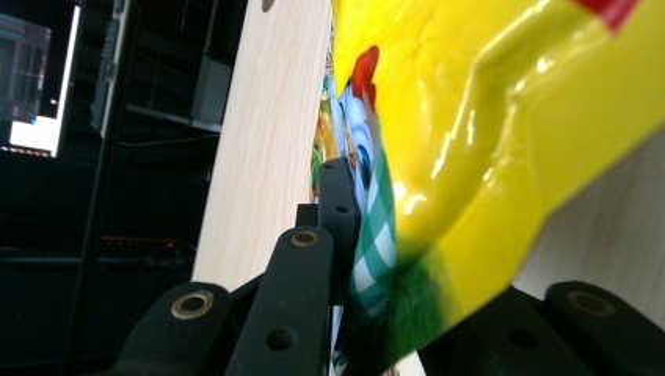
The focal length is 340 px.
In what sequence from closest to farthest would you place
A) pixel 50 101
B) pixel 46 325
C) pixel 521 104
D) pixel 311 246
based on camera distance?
1. pixel 521 104
2. pixel 311 246
3. pixel 50 101
4. pixel 46 325

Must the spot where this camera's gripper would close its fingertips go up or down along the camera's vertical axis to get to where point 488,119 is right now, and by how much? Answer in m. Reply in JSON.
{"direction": "up", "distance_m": 0.017}

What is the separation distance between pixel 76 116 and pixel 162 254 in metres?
0.889

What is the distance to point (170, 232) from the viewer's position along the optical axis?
2090 millimetres

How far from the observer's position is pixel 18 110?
4.631 ft

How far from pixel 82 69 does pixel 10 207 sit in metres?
0.686

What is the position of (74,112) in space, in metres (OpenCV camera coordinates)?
(-1.213, -0.361, 1.587)

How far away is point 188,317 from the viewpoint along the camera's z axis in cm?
5.9

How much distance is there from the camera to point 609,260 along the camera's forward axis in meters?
0.137

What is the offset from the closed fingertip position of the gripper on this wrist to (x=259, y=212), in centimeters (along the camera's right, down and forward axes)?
(-9.3, 2.0, 27.8)

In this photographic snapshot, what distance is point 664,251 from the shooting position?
12.5 centimetres

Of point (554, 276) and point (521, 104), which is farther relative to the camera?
point (554, 276)

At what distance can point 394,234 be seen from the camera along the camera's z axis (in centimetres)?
6.0

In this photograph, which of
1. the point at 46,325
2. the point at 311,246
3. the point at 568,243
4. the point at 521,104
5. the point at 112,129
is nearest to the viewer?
the point at 521,104

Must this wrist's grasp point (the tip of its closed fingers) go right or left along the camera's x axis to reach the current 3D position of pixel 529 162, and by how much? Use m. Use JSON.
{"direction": "right", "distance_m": 0.017}

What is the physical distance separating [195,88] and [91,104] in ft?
1.592

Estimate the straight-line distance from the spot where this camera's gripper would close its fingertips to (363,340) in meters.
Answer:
0.045

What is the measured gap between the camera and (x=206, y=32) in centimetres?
118.6

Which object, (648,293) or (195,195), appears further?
(195,195)

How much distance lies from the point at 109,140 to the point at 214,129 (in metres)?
0.567

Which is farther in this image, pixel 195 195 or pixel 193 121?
pixel 195 195

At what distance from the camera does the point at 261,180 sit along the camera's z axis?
40.0 centimetres

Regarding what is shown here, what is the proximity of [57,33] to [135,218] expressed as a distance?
979 millimetres

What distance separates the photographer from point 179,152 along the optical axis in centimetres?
191.4

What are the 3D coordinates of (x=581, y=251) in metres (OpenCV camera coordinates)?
(0.107, 0.027, 0.145)

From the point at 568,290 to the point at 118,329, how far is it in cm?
204.8

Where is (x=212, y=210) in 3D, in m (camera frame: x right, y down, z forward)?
(-0.183, 0.034, 0.520)
